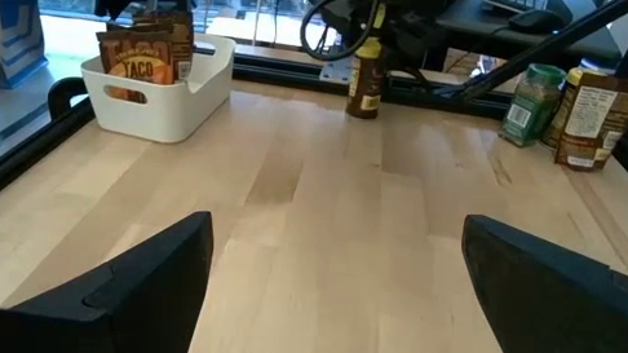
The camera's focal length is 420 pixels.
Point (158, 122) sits 0.49 m from the camera.
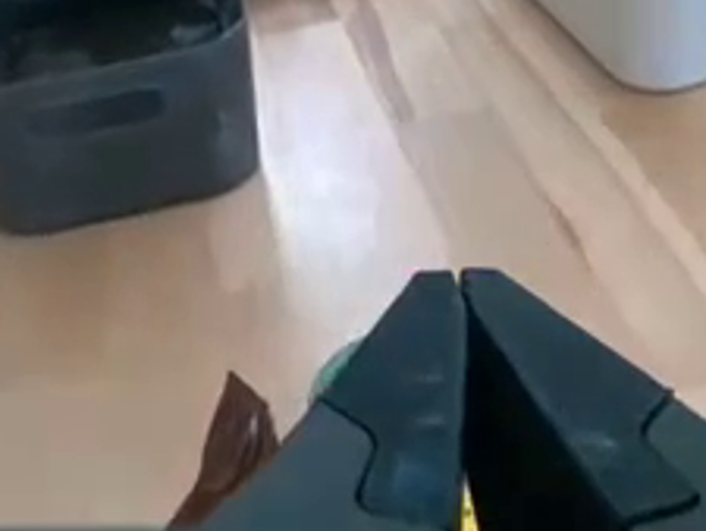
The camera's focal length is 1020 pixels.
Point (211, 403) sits 0.38 m from the camera.
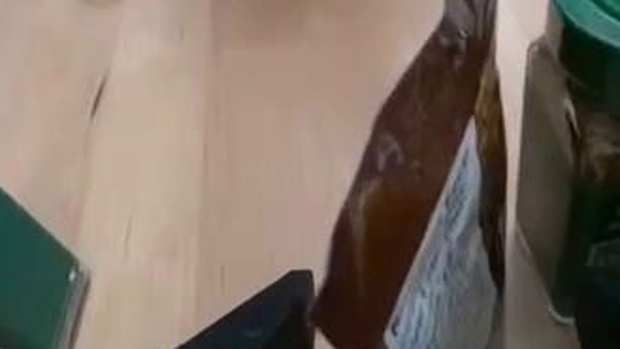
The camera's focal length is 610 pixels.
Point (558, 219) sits 0.15 m from the camera.
